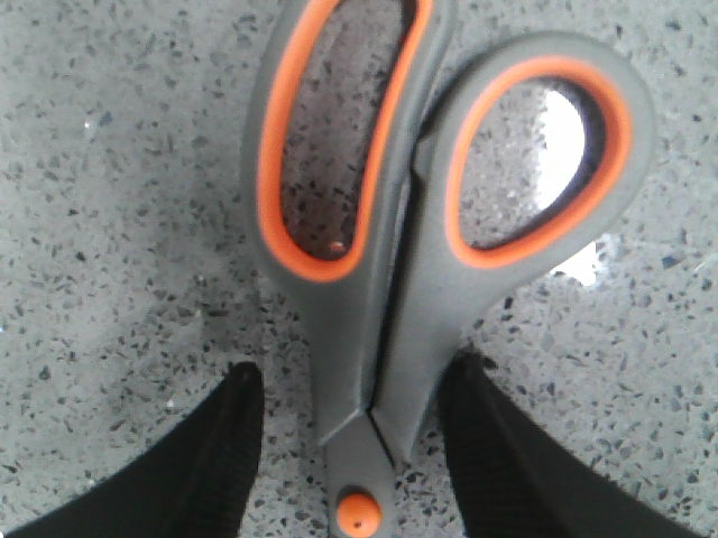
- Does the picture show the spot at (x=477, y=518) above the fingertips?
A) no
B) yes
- A) no
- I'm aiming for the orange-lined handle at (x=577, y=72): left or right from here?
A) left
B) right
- B) right
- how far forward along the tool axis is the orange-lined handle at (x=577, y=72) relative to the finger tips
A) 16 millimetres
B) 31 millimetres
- A) 16 millimetres
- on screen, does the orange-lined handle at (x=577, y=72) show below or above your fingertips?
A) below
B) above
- B) above
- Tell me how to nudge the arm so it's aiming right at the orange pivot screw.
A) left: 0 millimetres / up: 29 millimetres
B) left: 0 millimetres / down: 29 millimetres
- B) left: 0 millimetres / down: 29 millimetres
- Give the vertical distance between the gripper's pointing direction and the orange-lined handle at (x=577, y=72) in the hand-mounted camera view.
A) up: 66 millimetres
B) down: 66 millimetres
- A) up: 66 millimetres
